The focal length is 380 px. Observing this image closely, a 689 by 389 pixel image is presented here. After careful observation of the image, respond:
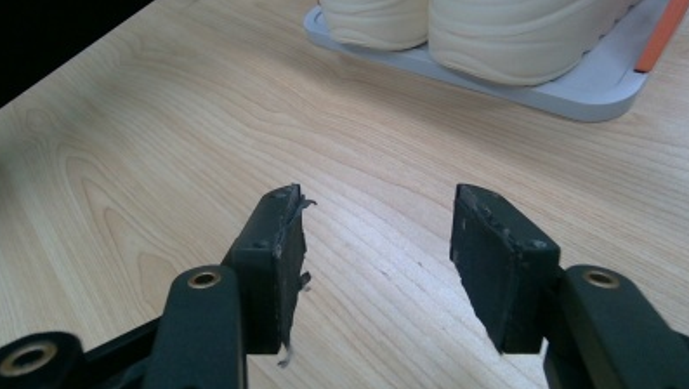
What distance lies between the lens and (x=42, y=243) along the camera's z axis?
0.848 feet

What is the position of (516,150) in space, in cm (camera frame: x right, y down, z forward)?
(9.1, -2.3, 19.8)

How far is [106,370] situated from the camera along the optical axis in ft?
0.206

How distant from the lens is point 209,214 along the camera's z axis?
23.2cm

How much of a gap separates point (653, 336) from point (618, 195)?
142 millimetres

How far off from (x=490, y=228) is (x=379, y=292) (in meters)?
0.101

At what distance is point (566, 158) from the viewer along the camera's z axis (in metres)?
0.187

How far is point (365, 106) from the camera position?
9.77 inches

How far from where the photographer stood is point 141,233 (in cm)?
23.9

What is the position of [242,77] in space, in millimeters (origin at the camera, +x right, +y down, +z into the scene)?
(-84, -96, 309)

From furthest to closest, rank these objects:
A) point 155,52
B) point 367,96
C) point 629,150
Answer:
point 155,52
point 367,96
point 629,150

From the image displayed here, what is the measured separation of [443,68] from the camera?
235mm

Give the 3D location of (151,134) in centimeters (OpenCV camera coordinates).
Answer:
(-15.2, -4.7, 29.8)

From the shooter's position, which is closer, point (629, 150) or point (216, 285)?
point (216, 285)

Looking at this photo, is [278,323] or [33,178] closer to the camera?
[278,323]

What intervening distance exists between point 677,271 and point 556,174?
0.061m

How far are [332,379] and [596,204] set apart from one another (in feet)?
0.465

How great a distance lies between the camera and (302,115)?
0.261 metres

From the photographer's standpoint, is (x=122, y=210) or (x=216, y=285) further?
(x=122, y=210)

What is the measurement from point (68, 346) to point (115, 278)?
193 millimetres

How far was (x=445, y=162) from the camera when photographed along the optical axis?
0.206 metres

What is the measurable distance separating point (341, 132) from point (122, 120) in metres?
0.205

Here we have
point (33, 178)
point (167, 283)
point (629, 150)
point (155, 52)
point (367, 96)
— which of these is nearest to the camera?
point (629, 150)
